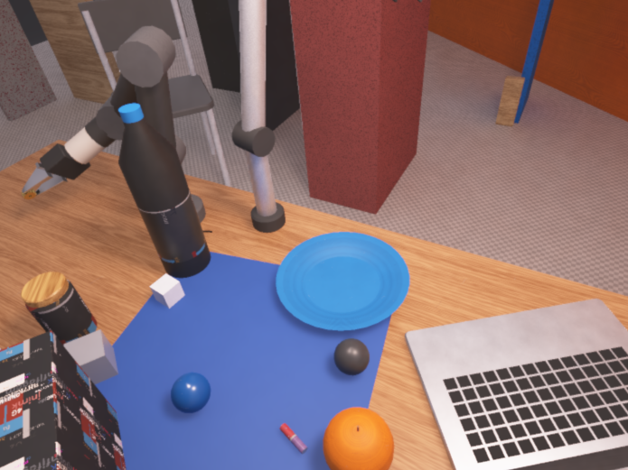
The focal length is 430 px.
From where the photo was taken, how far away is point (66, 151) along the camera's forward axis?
851 millimetres

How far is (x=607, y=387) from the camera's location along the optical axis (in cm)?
56.4

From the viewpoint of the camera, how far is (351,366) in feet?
1.927

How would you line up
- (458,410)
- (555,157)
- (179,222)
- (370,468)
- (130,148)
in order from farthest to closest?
(555,157), (179,222), (130,148), (458,410), (370,468)

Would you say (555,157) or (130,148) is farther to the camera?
(555,157)

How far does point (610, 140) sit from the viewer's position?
2297mm

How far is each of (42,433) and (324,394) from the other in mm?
337

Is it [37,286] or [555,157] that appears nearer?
[37,286]

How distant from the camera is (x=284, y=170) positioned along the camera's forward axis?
2.318m

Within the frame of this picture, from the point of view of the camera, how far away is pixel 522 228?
1830mm

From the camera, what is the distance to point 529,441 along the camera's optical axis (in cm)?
52.1

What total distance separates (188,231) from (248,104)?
237mm

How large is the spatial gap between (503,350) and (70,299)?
0.645m

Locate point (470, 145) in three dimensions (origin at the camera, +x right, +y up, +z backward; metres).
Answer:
(0.860, 0.493, -2.362)

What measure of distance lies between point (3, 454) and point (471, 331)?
1.893 feet

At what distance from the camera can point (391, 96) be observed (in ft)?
5.662

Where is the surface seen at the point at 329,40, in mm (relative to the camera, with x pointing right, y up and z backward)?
(55, 705, -1556)

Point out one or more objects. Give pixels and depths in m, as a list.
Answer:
- plate (342,281): 0.750 m
- ball (351,356): 0.587 m
- cube (167,290): 0.722 m
- laptop (547,400): 0.558 m
